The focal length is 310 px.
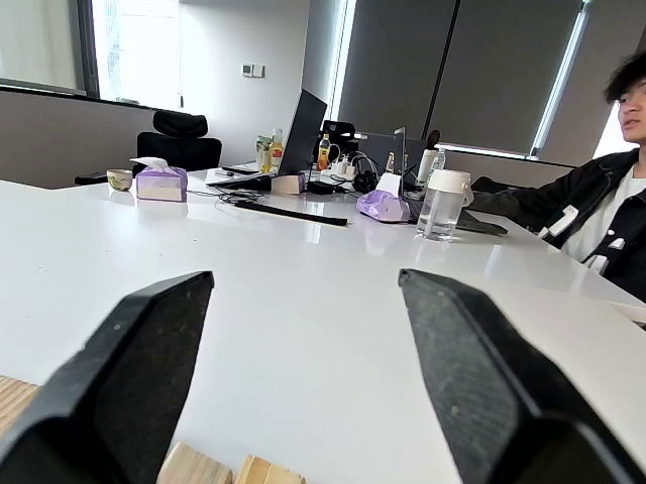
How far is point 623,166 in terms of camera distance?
2.619ft

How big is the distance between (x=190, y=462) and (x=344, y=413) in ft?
0.351

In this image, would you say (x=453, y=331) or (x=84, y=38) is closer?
(x=453, y=331)

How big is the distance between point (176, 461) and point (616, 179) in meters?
1.124

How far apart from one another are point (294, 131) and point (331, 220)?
1.013ft

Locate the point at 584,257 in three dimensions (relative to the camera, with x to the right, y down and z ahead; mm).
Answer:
(710, -4, 812)

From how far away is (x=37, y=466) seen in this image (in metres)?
0.045

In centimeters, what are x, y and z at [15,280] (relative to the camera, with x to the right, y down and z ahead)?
(-31.8, 2.3, 32.0)

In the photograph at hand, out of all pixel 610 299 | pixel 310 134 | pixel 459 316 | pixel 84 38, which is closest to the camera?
pixel 459 316

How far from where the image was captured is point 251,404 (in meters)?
0.218

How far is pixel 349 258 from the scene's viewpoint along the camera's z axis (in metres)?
0.511

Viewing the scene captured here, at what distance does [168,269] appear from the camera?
1.283 feet

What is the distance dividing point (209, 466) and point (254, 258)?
1.061 ft

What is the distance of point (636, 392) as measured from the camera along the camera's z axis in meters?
0.274

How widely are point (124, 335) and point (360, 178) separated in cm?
111.6

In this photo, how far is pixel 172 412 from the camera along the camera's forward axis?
0.073 meters

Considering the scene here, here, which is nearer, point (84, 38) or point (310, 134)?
point (310, 134)

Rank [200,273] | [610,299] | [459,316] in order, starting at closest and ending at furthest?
[459,316]
[200,273]
[610,299]

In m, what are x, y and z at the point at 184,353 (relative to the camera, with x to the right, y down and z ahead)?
(-0.035, 0.025, 0.080)

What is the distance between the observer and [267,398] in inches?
8.86

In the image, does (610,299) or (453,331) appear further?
(610,299)

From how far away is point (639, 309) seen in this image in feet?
1.482

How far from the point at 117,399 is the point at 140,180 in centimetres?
72.9
